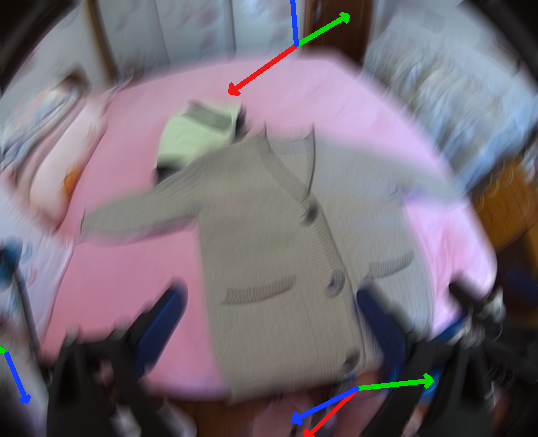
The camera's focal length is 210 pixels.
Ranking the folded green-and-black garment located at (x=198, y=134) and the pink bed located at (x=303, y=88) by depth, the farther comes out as the pink bed.
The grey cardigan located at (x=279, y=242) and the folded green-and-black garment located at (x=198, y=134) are 39.9cm apart.
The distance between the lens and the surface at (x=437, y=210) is 44.7cm.
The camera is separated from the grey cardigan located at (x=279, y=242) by 40.9cm.
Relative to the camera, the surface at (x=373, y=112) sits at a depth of 66.1cm.
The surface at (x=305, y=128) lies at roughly 59.8cm from the camera.
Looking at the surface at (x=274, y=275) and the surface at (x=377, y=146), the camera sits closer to the surface at (x=274, y=275).
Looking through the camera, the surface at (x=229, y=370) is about 29.6cm away.
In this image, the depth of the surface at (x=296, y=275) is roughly 37.7cm.
